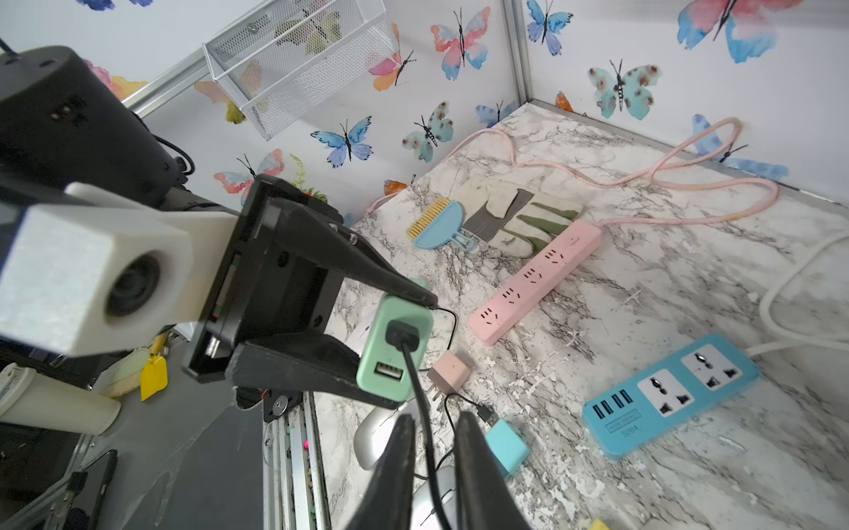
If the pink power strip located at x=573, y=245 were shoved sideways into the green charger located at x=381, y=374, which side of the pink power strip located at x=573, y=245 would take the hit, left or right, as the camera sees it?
left
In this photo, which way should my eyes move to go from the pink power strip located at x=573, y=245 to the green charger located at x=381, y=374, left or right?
left
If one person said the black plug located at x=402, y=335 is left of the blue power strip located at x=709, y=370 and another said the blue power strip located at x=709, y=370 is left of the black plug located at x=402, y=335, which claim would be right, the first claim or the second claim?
the first claim
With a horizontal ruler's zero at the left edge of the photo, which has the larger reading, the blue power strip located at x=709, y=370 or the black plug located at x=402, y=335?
the blue power strip
